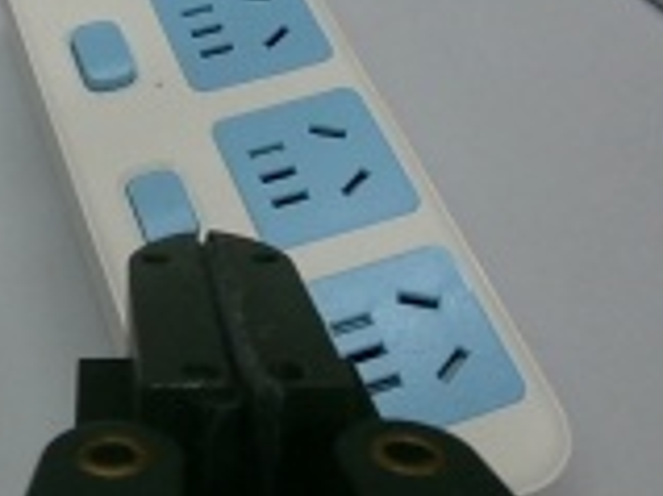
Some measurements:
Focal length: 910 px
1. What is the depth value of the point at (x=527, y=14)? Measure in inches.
10.6 in
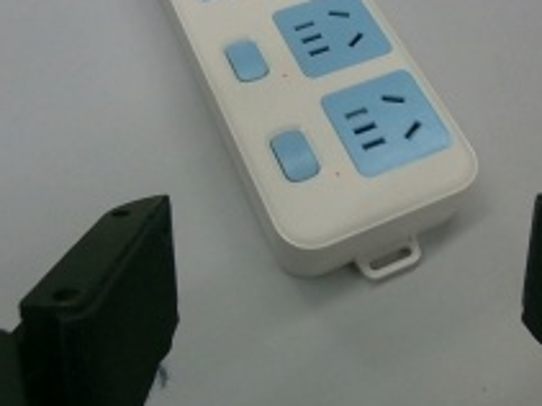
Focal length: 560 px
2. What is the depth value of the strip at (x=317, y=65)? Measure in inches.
7.6 in
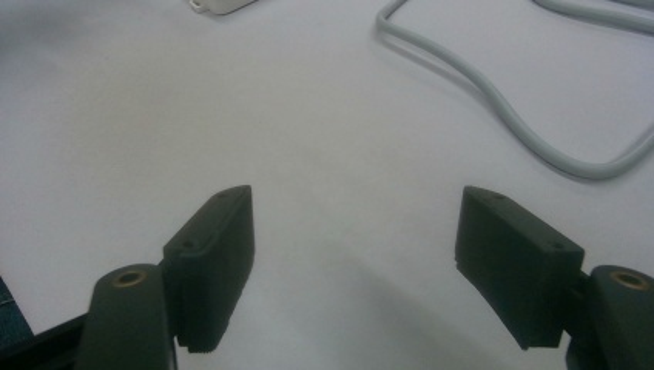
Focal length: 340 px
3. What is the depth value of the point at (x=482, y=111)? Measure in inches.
8.1 in
